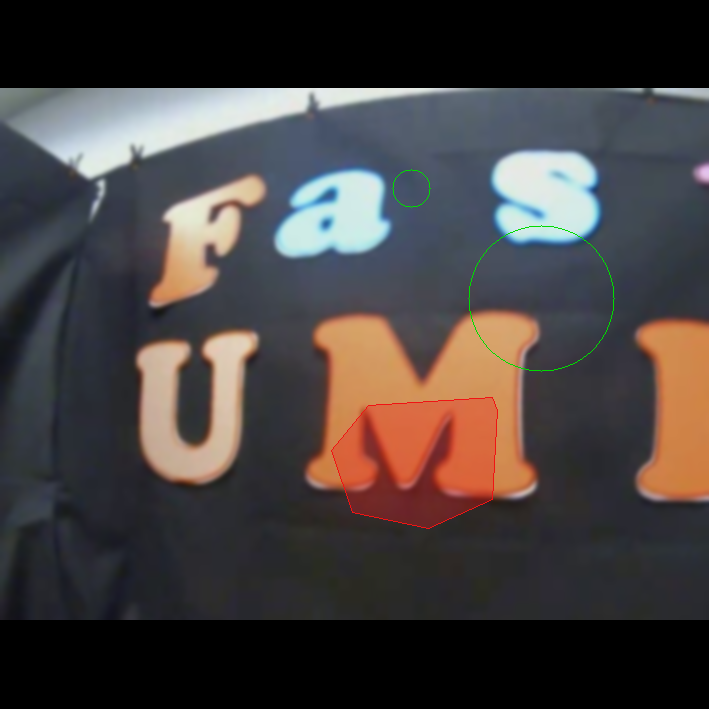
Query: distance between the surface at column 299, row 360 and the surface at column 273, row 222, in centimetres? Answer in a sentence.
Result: My estimate is 34.3 cm.
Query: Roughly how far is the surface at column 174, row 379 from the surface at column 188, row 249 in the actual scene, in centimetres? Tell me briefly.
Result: About 32.9 cm.
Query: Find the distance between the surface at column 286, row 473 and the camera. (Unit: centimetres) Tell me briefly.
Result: Depth: 84.7 cm.
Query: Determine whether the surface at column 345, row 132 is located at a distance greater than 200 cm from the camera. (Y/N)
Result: N.
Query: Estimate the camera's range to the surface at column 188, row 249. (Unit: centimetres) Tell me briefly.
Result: Roughly 108.2 cm.
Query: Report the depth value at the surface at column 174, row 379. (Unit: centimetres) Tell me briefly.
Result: 100.2 cm from the camera.
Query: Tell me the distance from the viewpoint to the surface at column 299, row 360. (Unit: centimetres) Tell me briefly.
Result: Close to 89.2 cm.
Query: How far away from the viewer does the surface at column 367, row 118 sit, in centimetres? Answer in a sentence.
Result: The depth is 101.8 cm.
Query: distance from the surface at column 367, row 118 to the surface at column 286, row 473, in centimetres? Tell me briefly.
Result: Approximately 84.9 cm.
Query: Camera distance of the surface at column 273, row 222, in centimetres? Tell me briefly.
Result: 100.6 cm, roughly.
